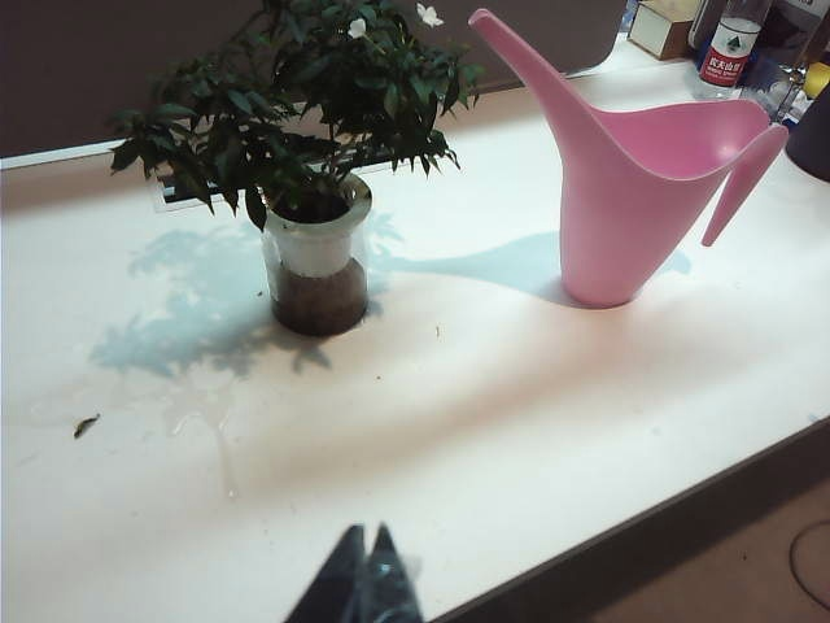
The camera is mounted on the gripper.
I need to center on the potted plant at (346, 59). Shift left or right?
left
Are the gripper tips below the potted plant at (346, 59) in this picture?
yes
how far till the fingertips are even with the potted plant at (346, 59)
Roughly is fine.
15 inches
